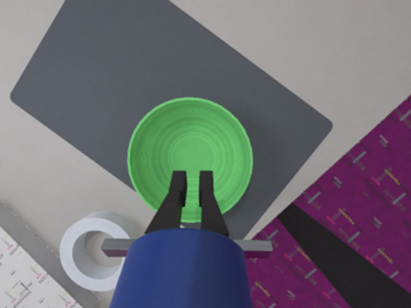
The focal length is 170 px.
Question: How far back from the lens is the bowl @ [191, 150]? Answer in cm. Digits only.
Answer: 25.1

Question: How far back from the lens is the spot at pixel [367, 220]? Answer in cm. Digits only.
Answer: 95.5

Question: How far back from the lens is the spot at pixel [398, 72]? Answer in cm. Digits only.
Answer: 23.5

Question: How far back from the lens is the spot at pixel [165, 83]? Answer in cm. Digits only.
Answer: 25.0

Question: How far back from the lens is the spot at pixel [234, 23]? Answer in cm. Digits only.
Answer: 24.0

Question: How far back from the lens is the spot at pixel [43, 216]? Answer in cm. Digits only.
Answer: 27.5

